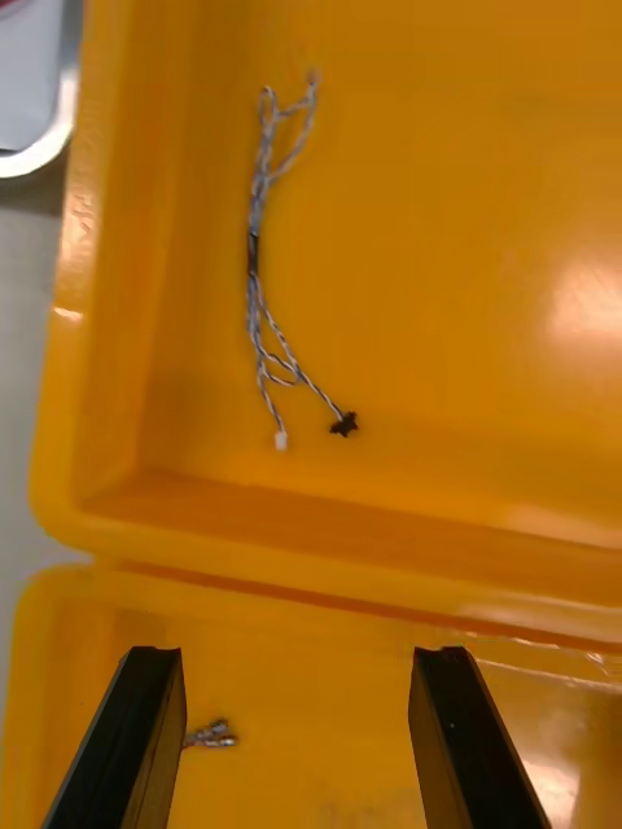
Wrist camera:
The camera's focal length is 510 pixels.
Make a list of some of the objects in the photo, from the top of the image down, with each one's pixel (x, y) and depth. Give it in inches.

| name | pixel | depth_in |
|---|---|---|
| metal tray | [51, 144] | 8.9 |
| yellow plastic bin | [442, 250] | 9.5 |
| twisted wire cable | [287, 371] | 9.8 |

